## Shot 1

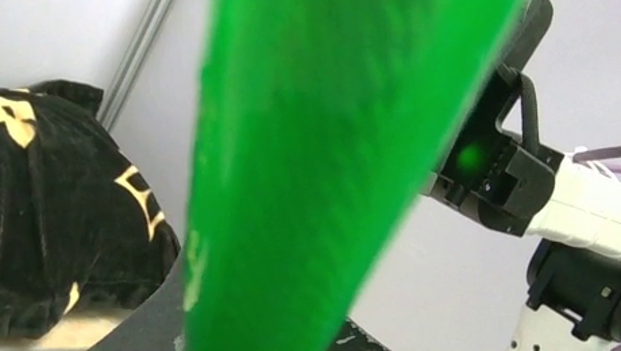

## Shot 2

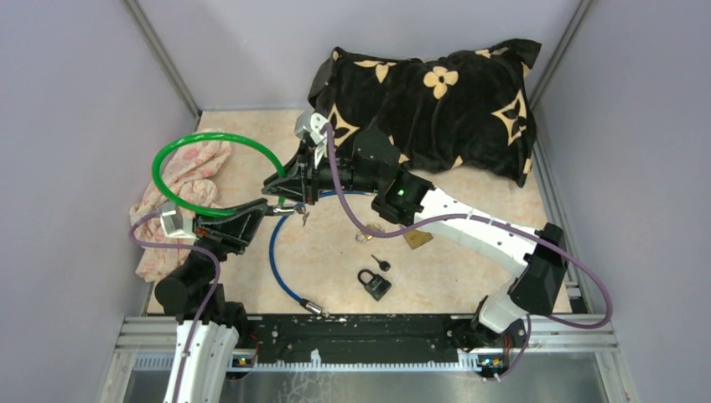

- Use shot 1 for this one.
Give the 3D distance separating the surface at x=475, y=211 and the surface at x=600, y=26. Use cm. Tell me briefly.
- Close to 58.8cm.
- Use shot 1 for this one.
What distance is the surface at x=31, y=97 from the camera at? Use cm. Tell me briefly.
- About 75.5cm.
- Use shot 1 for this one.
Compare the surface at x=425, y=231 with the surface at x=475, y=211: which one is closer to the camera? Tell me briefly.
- That's the surface at x=475, y=211.
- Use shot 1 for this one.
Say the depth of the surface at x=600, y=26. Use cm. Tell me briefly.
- I'd estimate 82.2cm.
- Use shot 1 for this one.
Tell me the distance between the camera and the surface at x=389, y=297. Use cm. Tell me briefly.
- Estimated at 90.2cm.
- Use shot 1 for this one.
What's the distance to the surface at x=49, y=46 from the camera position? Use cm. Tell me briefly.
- Its depth is about 86.7cm.
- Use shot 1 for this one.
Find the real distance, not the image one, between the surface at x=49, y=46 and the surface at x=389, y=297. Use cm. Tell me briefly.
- Estimated: 65.1cm.
